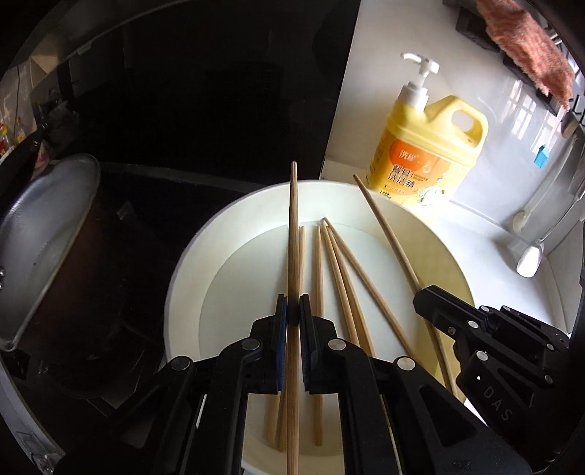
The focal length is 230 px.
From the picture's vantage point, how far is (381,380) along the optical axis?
6.6 cm

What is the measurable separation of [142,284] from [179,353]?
97 millimetres

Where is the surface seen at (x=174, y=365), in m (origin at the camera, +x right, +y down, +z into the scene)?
(-0.043, 0.044, 0.064)

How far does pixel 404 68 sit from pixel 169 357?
404 mm

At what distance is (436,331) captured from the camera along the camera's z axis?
123 mm

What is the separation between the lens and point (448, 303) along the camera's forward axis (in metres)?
0.108

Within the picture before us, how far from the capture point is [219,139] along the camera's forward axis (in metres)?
0.275

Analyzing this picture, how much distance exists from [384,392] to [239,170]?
31.8cm

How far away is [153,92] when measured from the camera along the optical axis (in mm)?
220

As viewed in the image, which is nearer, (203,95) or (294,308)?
(294,308)

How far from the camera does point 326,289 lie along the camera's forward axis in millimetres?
225

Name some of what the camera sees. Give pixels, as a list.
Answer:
- metal pot [40,249]

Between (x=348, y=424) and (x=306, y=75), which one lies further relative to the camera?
(x=306, y=75)

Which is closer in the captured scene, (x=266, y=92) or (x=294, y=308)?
(x=294, y=308)

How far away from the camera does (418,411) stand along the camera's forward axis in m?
0.044

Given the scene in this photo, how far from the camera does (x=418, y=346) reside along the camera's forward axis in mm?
195

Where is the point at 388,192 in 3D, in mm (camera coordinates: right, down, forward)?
(129, -71, 277)

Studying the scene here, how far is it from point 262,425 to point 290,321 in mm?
113
